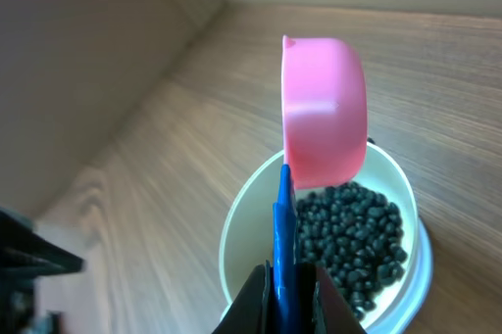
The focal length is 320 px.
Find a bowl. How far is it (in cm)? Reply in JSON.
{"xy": [247, 230], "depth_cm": 30.0}
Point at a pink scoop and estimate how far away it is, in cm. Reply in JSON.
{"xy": [323, 85], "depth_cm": 12.6}
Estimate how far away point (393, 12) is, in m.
0.476
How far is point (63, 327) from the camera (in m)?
0.530
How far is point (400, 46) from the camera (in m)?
0.432
